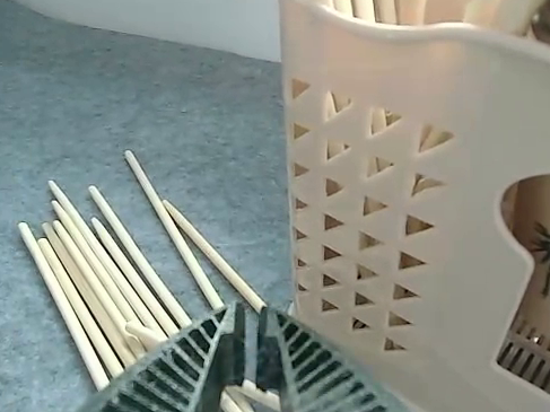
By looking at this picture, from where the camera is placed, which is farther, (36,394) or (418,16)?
(36,394)

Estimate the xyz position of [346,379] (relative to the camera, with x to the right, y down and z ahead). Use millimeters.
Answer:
(14, 34, 99)

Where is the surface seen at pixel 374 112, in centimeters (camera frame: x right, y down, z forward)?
(2.9, -2.7, 14.9)

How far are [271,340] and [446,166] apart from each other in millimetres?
65

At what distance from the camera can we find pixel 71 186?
33.8 cm

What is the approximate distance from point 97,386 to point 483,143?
0.598 feet

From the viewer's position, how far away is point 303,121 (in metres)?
0.166

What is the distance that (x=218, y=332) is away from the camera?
0.121m

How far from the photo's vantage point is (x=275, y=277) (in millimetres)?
271

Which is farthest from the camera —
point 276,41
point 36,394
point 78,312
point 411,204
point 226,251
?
point 276,41

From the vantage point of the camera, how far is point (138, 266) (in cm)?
27.6

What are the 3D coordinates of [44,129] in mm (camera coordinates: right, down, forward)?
(-178, -59, 398)

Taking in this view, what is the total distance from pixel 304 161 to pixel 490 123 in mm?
69

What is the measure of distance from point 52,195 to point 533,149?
0.294 m

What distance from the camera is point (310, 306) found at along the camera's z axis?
22.6 cm

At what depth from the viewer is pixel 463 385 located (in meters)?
0.178

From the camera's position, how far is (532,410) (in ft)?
0.521

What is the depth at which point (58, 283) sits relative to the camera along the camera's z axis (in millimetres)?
264

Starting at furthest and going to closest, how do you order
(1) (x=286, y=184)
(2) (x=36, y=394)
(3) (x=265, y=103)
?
(3) (x=265, y=103) > (1) (x=286, y=184) > (2) (x=36, y=394)

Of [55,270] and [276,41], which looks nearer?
[55,270]

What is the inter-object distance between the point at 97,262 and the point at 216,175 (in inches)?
4.11

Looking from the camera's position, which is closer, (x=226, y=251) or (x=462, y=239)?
(x=462, y=239)

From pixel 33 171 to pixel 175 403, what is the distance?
0.304 meters
